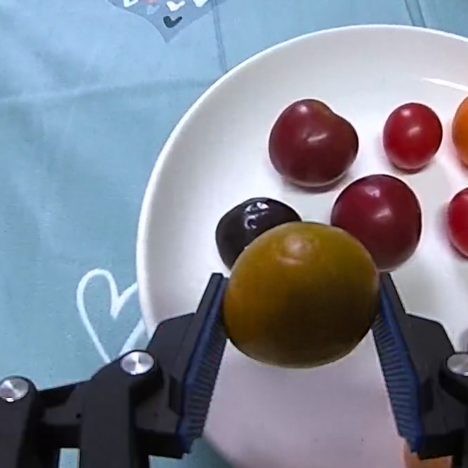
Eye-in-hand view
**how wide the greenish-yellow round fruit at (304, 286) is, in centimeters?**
roughly 3.9 centimeters

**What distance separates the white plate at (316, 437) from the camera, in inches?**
5.5 inches, roughly.

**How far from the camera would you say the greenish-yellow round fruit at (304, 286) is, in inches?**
The depth is 3.9 inches.

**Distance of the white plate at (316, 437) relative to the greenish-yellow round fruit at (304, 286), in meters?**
~0.085 meters

